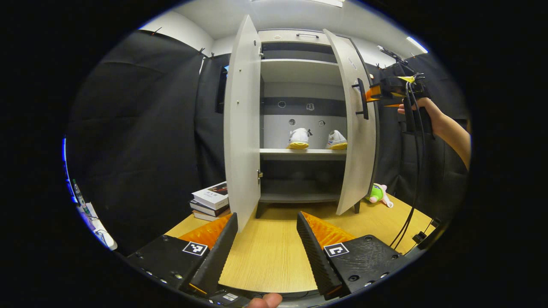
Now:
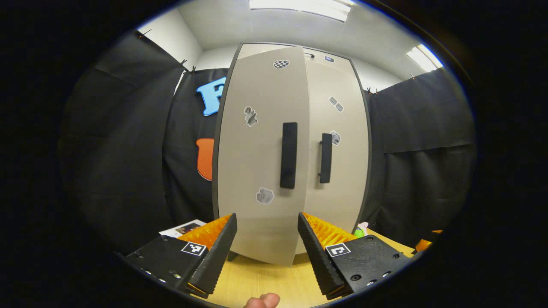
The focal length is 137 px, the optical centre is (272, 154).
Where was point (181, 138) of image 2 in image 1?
[210, 112]
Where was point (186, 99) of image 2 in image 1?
[211, 80]
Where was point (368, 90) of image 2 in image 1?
[377, 65]
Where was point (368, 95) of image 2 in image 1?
[377, 70]
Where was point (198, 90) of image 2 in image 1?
[221, 70]
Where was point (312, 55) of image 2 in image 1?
[318, 34]
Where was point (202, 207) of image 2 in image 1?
hidden
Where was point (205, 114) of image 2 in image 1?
hidden
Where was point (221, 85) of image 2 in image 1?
hidden
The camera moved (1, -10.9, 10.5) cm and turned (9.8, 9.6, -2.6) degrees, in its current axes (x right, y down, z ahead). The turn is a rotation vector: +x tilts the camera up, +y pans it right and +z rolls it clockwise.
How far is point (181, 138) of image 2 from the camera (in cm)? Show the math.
Same point in image 1: (210, 112)
Lens distortion: too large to triangulate
Depth ≈ 75.6 cm
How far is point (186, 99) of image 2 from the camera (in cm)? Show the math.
Same point in image 1: (211, 80)
Lens distortion: too large to triangulate
Depth ≈ 79.3 cm
